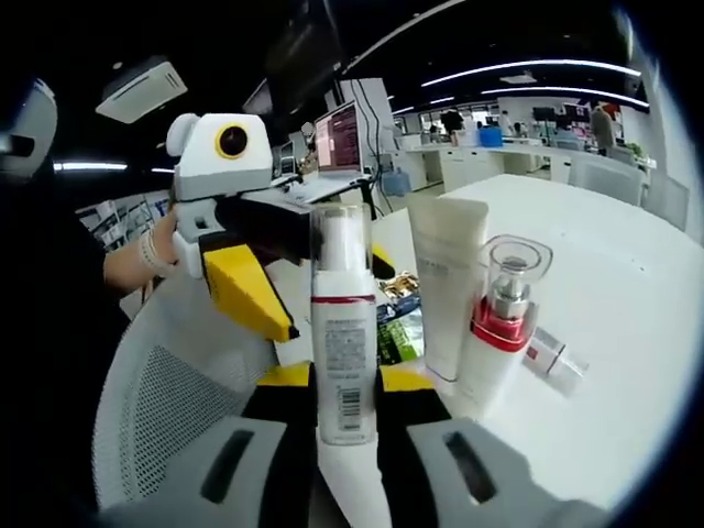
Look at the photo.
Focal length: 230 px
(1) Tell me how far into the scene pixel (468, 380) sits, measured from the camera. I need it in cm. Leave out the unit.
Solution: 13.6
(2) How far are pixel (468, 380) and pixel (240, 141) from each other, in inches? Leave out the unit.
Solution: 9.3
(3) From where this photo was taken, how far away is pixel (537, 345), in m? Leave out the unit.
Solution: 0.170
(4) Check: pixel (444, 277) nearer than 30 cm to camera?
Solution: yes
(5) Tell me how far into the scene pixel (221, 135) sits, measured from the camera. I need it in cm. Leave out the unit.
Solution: 12.6
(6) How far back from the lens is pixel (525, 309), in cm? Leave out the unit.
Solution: 9.4
